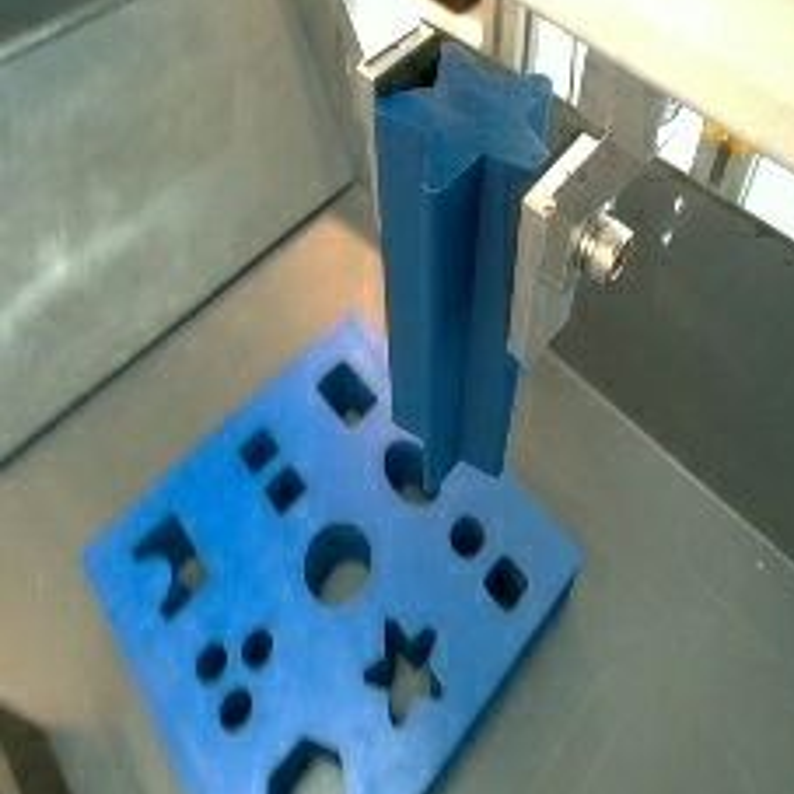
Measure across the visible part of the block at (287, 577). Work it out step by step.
Real size ≈ 23.5 cm
Opposite edges: (179, 461), (453, 756)
Apparent size = √((453 - 179)² + (756 - 461)²) = 403 px
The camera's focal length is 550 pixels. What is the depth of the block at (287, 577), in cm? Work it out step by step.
Distance from the camera = focal length × real size / apparent size = 550 × 23.5 / 403 = 32.1 cm
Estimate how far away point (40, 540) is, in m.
0.409
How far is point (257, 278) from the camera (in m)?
0.537
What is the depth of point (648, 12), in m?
0.077
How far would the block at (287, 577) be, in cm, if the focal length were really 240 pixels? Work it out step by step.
Distance from the camera = focal length × real size / apparent size = 240 × 23.5 / 403 = 14.0 cm
